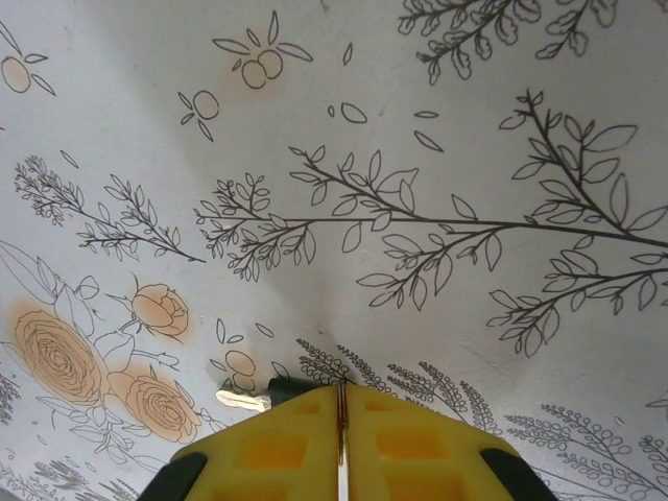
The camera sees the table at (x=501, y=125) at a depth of 6.5 cm.
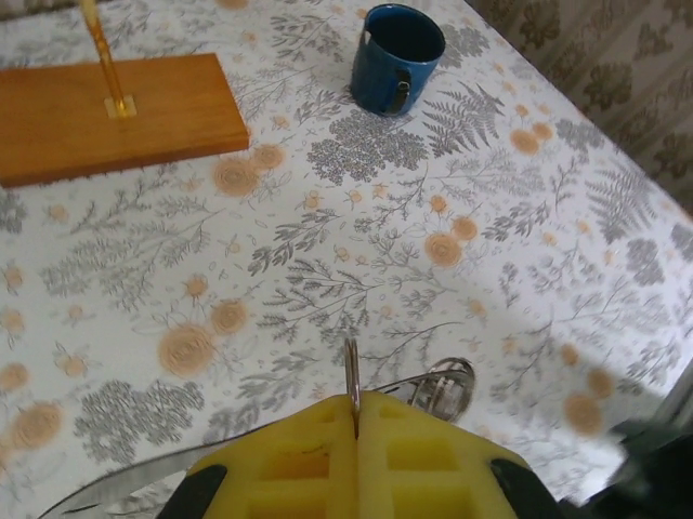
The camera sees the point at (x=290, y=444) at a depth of 7.2 cm.
